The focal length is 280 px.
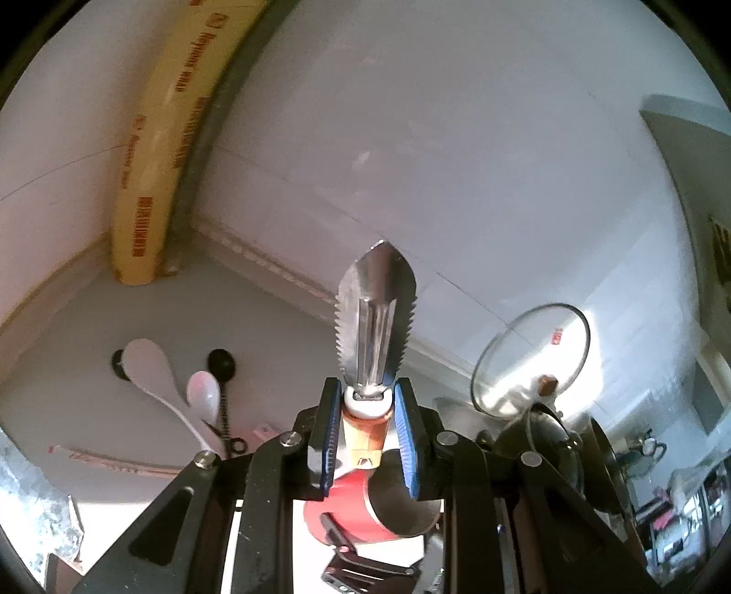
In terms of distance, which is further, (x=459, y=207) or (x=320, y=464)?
(x=459, y=207)

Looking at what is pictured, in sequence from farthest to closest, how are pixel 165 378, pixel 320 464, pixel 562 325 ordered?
1. pixel 562 325
2. pixel 165 378
3. pixel 320 464

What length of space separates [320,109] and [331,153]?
7.8 cm

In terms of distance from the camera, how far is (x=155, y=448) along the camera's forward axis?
0.711 feet

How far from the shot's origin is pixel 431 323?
22.57 inches

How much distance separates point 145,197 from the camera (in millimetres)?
264

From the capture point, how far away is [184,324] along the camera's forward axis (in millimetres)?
347

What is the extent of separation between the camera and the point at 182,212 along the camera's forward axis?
0.39 meters

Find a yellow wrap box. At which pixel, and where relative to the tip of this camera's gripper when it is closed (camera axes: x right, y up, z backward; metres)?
(151, 151), offset (-0.263, 0.235, -0.099)

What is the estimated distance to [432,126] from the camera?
0.36 m

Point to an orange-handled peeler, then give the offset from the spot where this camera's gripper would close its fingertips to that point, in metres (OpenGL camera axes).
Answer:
[376, 320], offset (0.004, 0.032, 0.044)

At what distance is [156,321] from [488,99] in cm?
59.6

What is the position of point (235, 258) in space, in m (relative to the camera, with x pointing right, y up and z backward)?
(-0.249, 0.105, -0.497)

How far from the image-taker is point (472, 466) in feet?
0.21

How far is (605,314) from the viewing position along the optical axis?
1.652ft

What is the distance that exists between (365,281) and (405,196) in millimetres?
398

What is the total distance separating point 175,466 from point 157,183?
342 millimetres

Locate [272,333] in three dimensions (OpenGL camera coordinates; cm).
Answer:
(-14.7, -3.3, -43.7)

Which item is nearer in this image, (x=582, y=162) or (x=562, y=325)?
(x=582, y=162)
